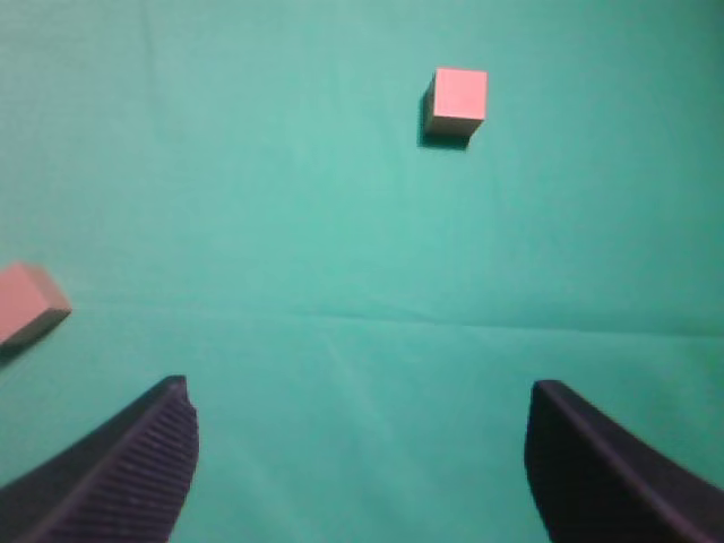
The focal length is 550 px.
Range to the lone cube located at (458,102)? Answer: 0.331 m or so.
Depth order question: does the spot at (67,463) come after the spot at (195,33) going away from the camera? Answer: No
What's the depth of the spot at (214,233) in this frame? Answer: Depth: 0.331 m.
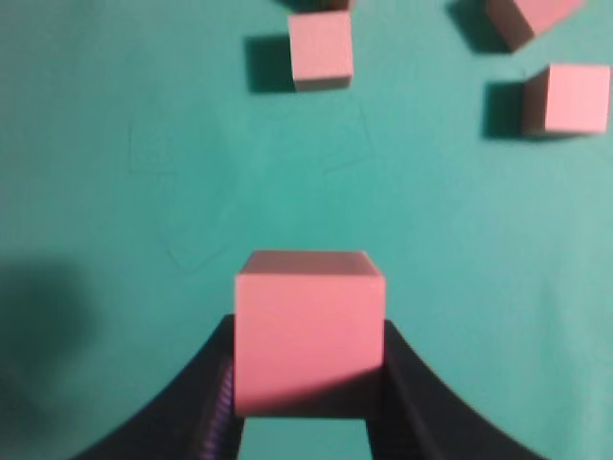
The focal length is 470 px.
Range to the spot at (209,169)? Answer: 0.263 m or so.
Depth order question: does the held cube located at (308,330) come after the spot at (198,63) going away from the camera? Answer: No
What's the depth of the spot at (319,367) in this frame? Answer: Depth: 0.095 m.
